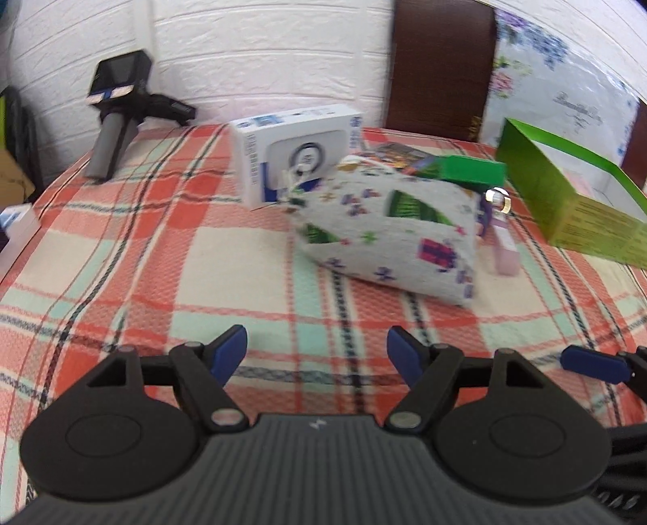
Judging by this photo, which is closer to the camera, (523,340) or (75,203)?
(523,340)

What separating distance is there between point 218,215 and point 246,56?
283 millimetres

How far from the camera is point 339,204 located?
175mm

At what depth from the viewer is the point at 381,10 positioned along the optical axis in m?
0.302

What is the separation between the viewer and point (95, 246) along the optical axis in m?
0.213

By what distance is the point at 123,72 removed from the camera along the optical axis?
0.845 feet

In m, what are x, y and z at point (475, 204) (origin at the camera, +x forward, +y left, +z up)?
(0.188, -0.112, 0.040)

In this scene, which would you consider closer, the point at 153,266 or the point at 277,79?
the point at 153,266

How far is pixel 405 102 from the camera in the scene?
387mm

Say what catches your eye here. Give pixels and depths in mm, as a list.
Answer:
- red-checked tablecloth [161, 250]: 205 mm

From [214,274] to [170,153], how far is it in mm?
219

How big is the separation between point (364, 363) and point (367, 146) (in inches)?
10.92

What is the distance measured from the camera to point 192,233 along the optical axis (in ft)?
0.718

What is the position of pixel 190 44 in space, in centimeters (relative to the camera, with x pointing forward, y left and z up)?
(32.8, 18.2, 31.6)

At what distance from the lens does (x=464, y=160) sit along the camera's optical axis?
18.4cm

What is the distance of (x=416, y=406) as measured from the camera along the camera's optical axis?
64mm

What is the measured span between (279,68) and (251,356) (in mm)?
392

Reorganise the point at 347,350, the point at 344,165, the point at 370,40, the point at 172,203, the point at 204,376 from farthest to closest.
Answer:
the point at 370,40, the point at 172,203, the point at 344,165, the point at 347,350, the point at 204,376
